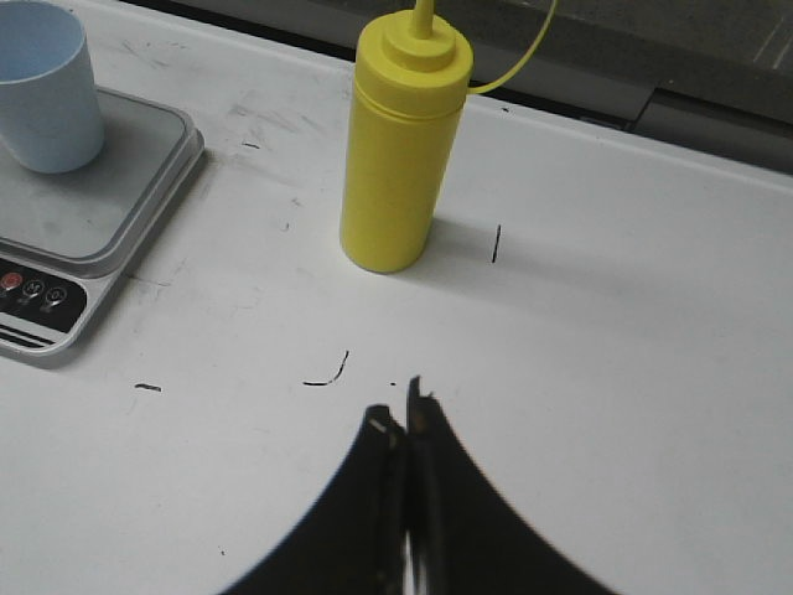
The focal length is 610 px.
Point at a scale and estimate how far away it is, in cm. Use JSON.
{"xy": [76, 226], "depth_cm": 38.2}
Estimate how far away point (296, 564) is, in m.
0.066
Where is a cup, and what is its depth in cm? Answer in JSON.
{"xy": [51, 118], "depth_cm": 35.5}
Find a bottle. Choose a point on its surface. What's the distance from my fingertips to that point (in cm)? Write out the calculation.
Where the fingertips would meet: pixel (408, 450), depth ≈ 11.7 cm
Bottle: pixel (414, 61), depth ≈ 30.3 cm
Forward = object depth − fingertip depth = 30.3 − 11.7 = 18.6 cm
Right of the fingertips ≈ 0.8 cm
Down from the fingertips ≈ -14.2 cm
Total distance = √(forward² + right² + down²) = √(18.6² + 0.8² + (-14.2)²) = 23.4 cm
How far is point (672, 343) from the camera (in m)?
0.440
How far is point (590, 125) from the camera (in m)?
0.558
